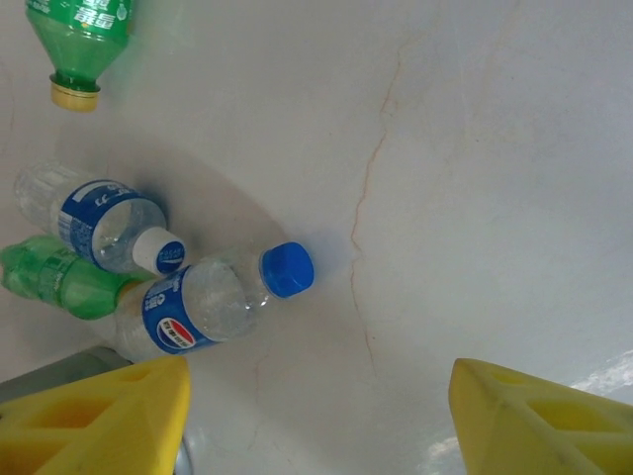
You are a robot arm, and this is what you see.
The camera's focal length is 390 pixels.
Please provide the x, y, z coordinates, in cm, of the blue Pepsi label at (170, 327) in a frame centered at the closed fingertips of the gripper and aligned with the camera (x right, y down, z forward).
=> [-9.3, 2.3, 15.1]
